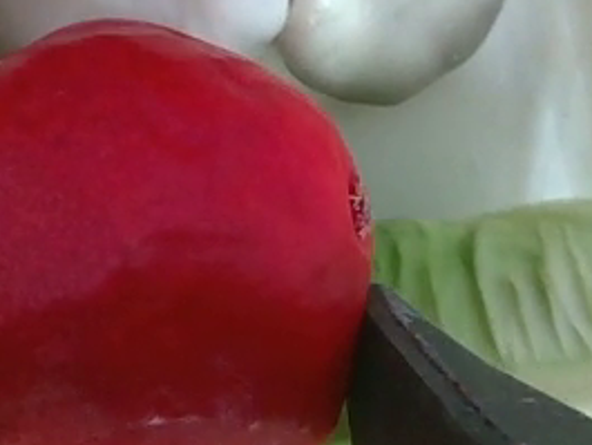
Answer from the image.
- Check if the spot at pixel [354, 325] is closer to camera than the spot at pixel [579, 291]. Reply YES or NO.
- YES
- Along the viewing direction, how far away is the spot at pixel [188, 300]? Reply in plain English.
- The distance between the lens and the spot at pixel [188, 300] is 11.5 cm.
- Between the spot at pixel [188, 300] and the spot at pixel [579, 291], how far is it? Reply in plain English.
- The Euclidean distance from the spot at pixel [579, 291] to the spot at pixel [188, 300] measures 7.7 cm.
- Give me the range from the camera to the spot at pixel [101, 233]. Reply in plain English.
- Along the camera's viewing axis, the spot at pixel [101, 233] is 11.4 cm out.
- The spot at pixel [213, 269] — depth? Reply in plain English.
- The spot at pixel [213, 269] appears at a camera distance of 11.6 cm.
